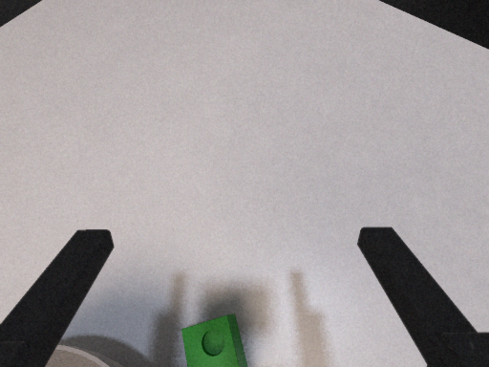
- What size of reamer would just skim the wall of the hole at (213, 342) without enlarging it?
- 2.1 centimetres
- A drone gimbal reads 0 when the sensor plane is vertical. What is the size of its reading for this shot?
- 66°
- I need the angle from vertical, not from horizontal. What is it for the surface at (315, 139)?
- 90°
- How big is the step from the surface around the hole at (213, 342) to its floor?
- 0.9 centimetres
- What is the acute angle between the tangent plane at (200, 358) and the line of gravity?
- 90°
